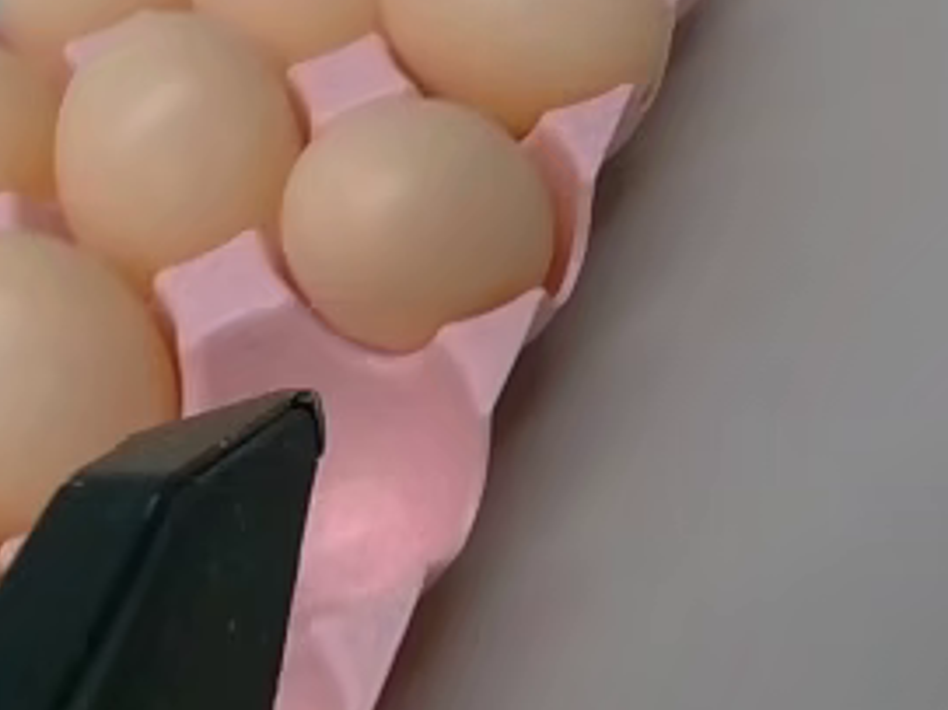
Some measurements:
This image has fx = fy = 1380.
Prompt: For the egg seen at column 418, row 215, is its width over 6.5 cm?
Response: no

Prompt: How far from the camera would you say the egg seen at column 418, row 215 is? Roughly is fine. Reply in plain English.
Response: Roughly 19 cm.

